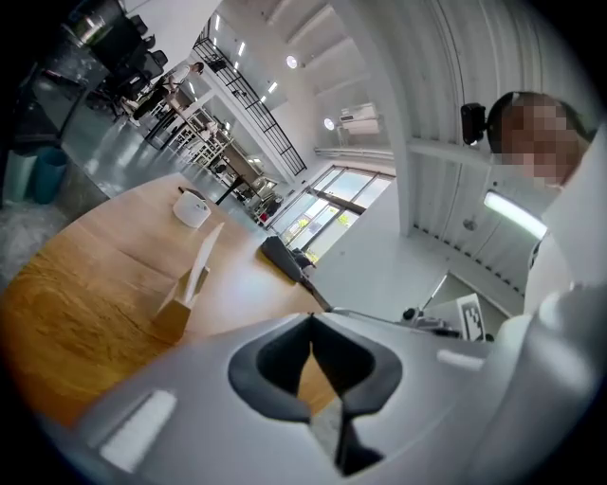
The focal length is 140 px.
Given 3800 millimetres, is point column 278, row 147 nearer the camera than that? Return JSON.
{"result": false}
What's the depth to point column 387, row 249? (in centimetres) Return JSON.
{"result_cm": 294.5}
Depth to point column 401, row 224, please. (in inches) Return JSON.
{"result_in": 103.6}
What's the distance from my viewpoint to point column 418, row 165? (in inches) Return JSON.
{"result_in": 62.4}
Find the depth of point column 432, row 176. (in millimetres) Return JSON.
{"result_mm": 1535}
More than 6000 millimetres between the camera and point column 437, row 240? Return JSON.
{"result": false}
